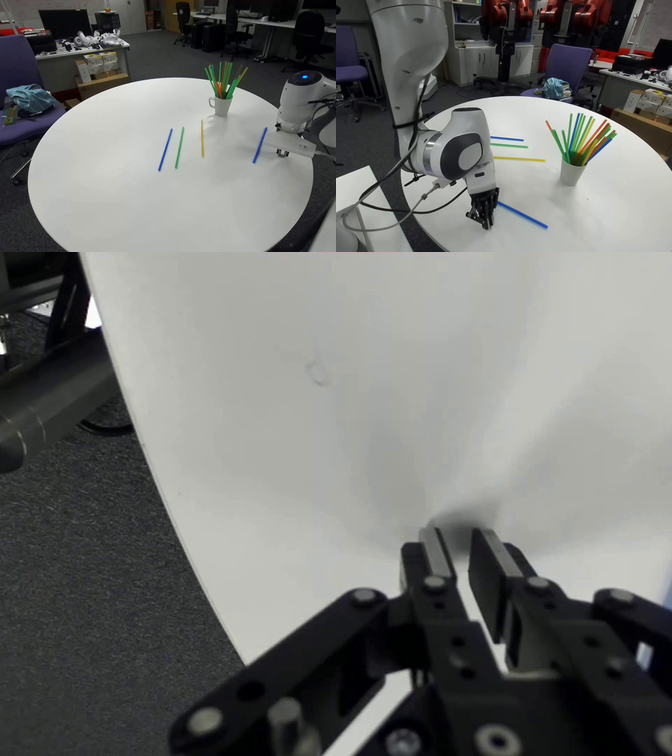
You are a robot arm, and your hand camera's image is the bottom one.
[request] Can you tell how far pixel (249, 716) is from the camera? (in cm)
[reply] 8.6 centimetres.
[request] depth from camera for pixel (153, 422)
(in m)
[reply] 0.162 metres.
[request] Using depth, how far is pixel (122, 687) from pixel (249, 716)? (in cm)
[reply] 177.2 centimetres.
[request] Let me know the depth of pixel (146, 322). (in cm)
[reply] 14.3 centimetres.
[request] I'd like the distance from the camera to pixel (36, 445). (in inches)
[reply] 9.6 inches.
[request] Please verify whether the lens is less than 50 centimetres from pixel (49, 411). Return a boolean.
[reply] True
